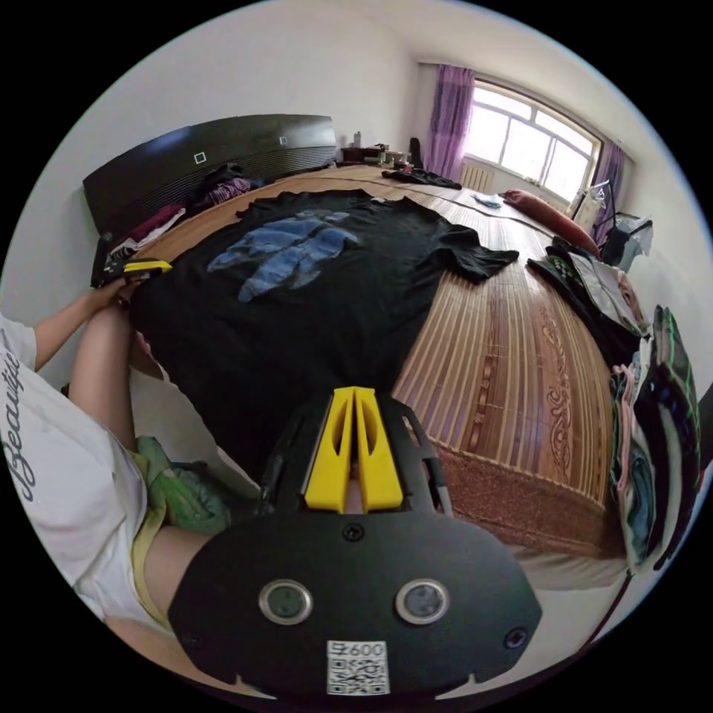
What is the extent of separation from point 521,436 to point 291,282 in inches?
17.83

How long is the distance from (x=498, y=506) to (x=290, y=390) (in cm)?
27.1

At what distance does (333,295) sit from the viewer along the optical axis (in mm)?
361

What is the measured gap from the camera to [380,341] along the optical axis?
0.300 meters

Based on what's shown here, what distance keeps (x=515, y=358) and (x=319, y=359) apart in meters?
0.292

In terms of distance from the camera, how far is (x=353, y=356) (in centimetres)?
28.4

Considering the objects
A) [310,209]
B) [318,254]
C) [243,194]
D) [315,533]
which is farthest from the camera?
[243,194]

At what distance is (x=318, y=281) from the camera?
38.7 centimetres

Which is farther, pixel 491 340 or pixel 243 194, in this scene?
pixel 243 194

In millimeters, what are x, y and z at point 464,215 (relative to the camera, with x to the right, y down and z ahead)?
(484, -655, 705)

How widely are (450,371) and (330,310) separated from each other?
0.210 meters

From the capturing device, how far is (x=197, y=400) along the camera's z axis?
289 millimetres

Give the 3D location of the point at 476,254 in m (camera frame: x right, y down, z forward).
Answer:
(0.351, -0.318, 0.493)

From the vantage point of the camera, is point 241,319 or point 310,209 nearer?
point 241,319

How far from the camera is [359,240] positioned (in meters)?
0.492

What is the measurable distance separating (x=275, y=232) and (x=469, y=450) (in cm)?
67.6

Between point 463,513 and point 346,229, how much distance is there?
0.670 metres

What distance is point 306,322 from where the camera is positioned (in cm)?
32.0

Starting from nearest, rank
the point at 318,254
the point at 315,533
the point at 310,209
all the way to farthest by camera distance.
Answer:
the point at 315,533 → the point at 318,254 → the point at 310,209

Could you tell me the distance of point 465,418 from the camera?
0.749ft

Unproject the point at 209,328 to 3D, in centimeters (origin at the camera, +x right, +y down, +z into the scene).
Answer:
(-25.4, -6.3, 31.0)

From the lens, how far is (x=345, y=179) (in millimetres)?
1006

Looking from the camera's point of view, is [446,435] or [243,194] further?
[243,194]
